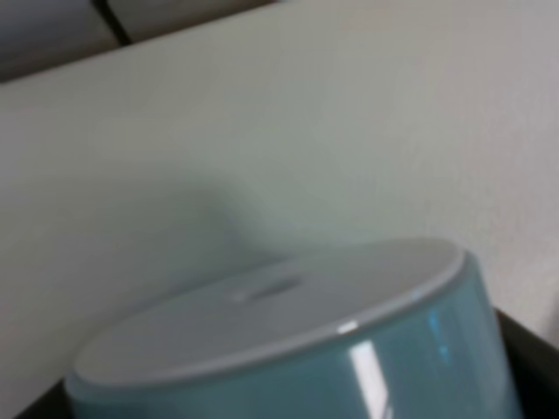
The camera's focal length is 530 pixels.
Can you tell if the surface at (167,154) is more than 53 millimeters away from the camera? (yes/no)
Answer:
Yes
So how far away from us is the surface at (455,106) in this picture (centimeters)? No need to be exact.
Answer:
14 centimeters.
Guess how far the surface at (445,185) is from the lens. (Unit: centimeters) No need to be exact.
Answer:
I'd estimate 14 centimeters.
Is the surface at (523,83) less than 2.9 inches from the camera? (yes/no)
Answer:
No
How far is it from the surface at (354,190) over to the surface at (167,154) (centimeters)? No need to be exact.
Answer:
5 centimeters
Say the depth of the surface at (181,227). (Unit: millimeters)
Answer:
I'd estimate 130 millimeters.
